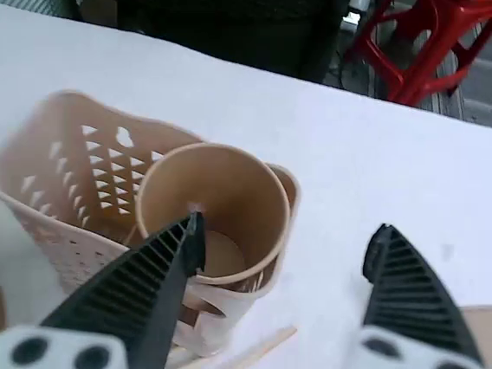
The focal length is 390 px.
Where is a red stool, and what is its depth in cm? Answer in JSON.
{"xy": [441, 11], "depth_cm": 108.1}
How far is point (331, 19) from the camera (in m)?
0.675
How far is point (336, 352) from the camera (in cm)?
31.3
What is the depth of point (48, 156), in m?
0.236
